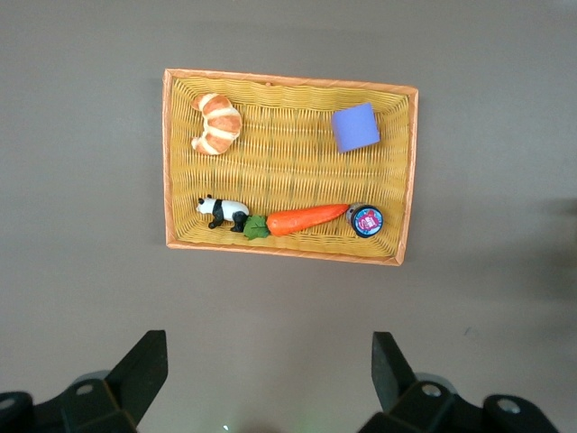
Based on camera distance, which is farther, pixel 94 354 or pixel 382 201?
pixel 94 354

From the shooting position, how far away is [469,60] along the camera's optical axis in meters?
0.585

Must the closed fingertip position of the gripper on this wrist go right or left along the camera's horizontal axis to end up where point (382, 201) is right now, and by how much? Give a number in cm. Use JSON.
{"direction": "right", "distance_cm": 16.8}

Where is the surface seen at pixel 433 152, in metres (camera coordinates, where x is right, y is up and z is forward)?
(0.248, 0.118, 0.610)

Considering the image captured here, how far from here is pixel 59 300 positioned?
2.184ft

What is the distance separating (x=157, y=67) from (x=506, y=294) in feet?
2.461

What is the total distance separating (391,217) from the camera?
1.928ft

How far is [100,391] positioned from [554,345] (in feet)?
2.661

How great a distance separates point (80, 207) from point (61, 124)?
150 mm

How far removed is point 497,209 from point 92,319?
0.785 meters

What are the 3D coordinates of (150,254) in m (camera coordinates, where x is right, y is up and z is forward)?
(-0.263, -0.064, 0.648)

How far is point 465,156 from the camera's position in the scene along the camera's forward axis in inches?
23.99

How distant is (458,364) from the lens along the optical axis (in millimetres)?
671

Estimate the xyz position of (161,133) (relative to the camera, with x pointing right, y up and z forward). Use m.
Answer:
(-0.228, 0.154, 0.613)

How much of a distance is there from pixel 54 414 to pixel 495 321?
0.731 metres

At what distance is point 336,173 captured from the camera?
2.011ft

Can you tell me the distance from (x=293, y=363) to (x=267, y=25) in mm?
615

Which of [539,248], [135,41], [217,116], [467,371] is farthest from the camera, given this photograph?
[467,371]

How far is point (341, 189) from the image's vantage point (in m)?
0.617

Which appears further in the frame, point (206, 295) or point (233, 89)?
point (206, 295)

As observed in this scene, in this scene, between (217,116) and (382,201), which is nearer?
(217,116)

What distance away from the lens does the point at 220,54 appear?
59.1 cm

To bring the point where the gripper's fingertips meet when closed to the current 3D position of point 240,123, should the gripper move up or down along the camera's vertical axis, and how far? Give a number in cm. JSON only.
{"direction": "up", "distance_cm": 22.2}

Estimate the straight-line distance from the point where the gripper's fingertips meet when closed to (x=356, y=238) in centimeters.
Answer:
47.1

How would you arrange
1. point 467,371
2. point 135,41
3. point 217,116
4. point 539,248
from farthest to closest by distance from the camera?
point 467,371, point 539,248, point 135,41, point 217,116

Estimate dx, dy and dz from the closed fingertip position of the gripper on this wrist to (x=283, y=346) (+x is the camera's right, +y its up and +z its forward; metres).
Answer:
(-0.005, -0.181, 0.508)

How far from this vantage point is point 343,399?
687 millimetres
